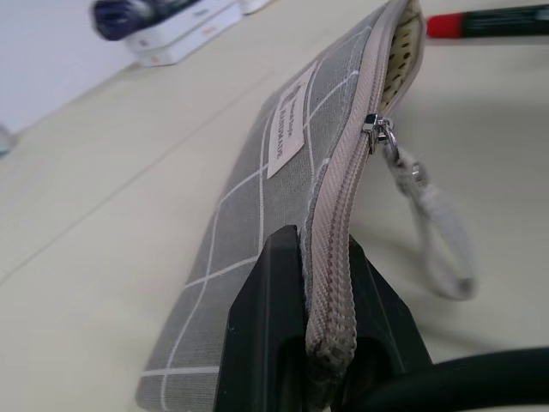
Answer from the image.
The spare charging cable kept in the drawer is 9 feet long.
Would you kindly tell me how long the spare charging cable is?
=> 9 feet
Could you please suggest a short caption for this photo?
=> Gripper holding a grey zippered pouch
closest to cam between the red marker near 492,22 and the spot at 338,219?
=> The spot at 338,219
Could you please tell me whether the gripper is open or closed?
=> Closed on the pouch's edge
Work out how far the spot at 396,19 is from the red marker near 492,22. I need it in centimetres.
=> 16 cm
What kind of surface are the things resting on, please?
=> A pale, off-white tabletop
